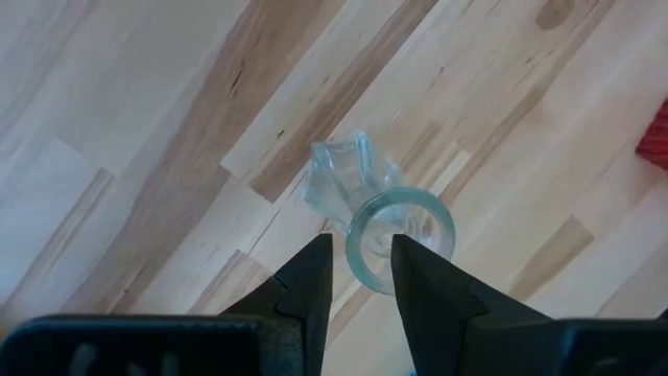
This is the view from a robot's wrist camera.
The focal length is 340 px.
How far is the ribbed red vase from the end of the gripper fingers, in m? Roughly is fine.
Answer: That's about 0.26 meters.
